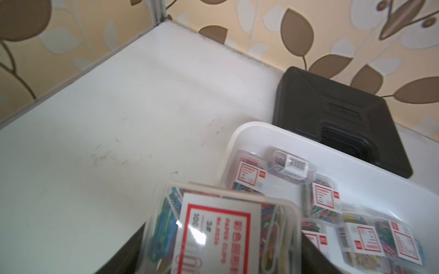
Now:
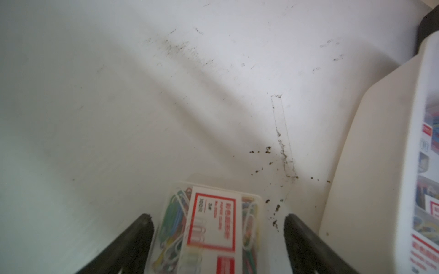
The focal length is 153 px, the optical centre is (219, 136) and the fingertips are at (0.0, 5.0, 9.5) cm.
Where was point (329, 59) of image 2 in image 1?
[213, 133]
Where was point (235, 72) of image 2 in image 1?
[143, 163]
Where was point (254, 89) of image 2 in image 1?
[158, 172]
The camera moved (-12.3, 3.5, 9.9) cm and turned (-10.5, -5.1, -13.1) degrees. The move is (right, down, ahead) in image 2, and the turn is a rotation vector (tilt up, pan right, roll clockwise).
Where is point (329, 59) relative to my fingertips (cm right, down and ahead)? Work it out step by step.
Match in image 1: (213, 133)
Lens distortion: small
With the camera's turn undone = (213, 133) rotated by (10.5, 5.1, 13.1) degrees = (231, 105)
Disparity in x = 231 − 329 = -98 px
Pixels from centre = 231 − 219 = 12 px
Depth = (focal length × move right − pixels from centre × move ahead) ÷ disparity = (153 × (-12.3) − 12 × 9.9) ÷ (-98) = (-1881.9 − 118.8) ÷ (-98) = -2000.7 ÷ (-98) = 20.4 cm
Right of the camera ≈ 14.7 cm
Down from the camera ≈ -9.7 cm
From the fingertips = (right, down, depth) − fingertips = (14.7, -9.7, 20.4) − (0.0, 5.0, 9.5) = (14.7, -14.7, 10.9) cm
Would the fingertips close on that exact spot? no
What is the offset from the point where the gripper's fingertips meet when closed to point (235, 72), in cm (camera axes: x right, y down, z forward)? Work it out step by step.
Match in image 1: (143, 163)
Lens distortion: small
With the camera's turn undone = (143, 163) rotated by (10.5, 5.1, 13.1) degrees = (159, 119)
Disparity in x = 159 − 235 = -76 px
Pixels from centre = 159 − 219 = -60 px
Depth = (focal length × move right − pixels from centre × move ahead) ÷ disparity = (153 × (-12.3) − (-60) × 9.9) ÷ (-76) = (-1881.9 − (-594)) ÷ (-76) = -1287.9 ÷ (-76) = 16.9 cm
Right of the camera ≈ 1.8 cm
Down from the camera ≈ -6.7 cm
From the fingertips = (right, down, depth) − fingertips = (1.8, -6.7, 16.9) − (0.0, 5.0, 9.5) = (1.8, -11.7, 7.4) cm
Would the fingertips close on that exact spot? no
